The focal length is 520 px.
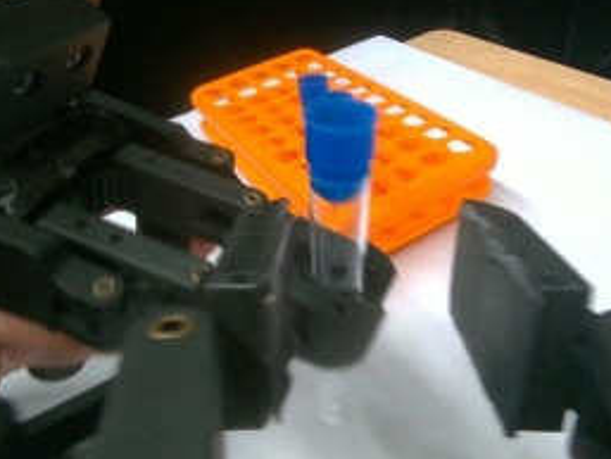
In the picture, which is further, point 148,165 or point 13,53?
point 148,165

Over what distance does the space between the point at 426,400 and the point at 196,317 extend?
0.674 ft

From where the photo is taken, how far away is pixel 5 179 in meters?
0.14

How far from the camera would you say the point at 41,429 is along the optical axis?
65 mm

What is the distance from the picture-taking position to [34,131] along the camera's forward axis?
0.15m

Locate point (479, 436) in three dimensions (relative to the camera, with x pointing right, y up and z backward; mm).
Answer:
(78, -93, -231)

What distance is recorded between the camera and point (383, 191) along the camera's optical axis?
304mm

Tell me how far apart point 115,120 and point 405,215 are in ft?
0.57

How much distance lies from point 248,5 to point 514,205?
3.003 ft

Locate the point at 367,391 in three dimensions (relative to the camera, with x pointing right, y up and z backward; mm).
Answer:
(31, -80, -258)

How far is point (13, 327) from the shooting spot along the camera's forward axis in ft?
0.48

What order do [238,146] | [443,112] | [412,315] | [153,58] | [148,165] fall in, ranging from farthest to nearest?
1. [153,58]
2. [443,112]
3. [238,146]
4. [412,315]
5. [148,165]

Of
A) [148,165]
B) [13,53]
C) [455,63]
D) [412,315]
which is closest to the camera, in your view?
[13,53]

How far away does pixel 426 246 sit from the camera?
0.33 m

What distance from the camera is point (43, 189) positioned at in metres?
0.14

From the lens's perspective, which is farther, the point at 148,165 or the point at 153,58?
the point at 153,58

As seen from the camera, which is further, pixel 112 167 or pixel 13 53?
pixel 112 167

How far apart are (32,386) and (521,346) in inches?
11.58

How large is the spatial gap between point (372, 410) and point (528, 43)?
1.51 metres

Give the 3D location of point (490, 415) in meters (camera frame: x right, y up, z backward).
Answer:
(0.086, -0.086, -0.238)

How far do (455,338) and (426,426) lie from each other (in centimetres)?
5.2

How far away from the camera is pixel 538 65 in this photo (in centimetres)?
52.4

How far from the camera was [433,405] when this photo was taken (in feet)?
0.81
